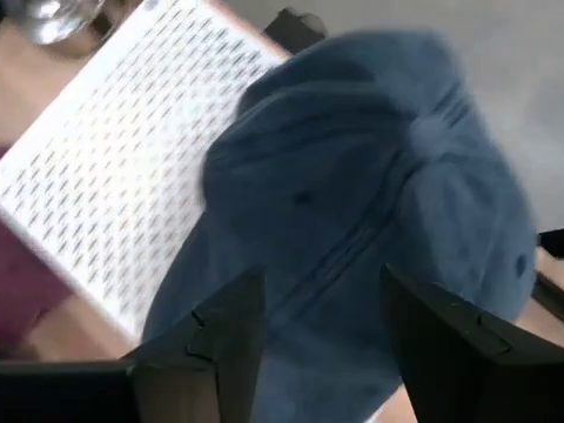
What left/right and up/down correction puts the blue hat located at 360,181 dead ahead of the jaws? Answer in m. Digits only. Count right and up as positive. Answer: [0.019, 0.009]
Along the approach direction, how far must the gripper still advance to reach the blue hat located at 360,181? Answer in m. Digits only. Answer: 0.065
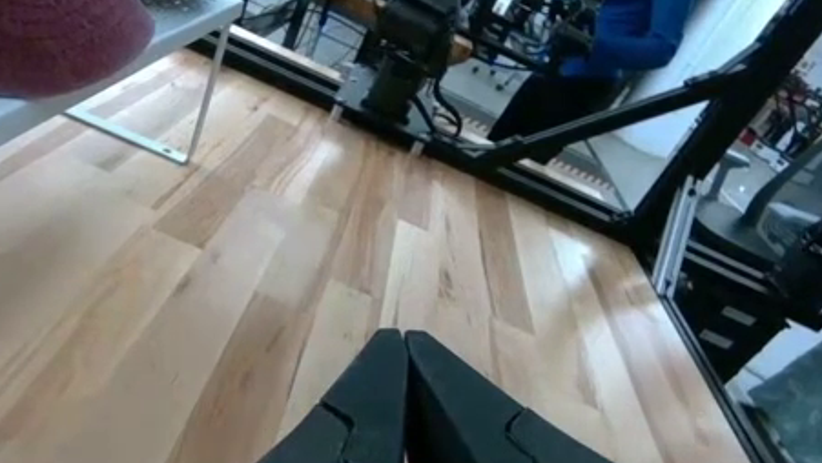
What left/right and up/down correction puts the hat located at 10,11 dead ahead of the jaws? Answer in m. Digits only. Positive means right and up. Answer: [-0.118, 0.068]
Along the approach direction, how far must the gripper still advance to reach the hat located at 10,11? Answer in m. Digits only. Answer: 0.105
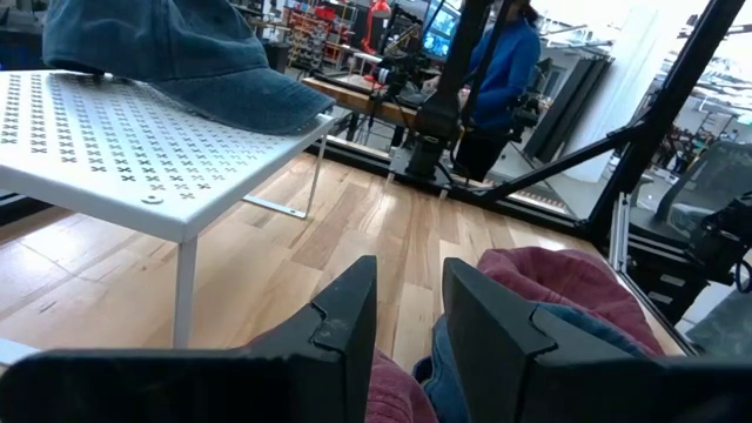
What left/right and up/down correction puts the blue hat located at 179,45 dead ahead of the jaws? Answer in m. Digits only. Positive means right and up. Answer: [-0.174, 0.081]
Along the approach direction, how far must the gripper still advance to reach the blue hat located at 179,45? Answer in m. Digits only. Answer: 0.240
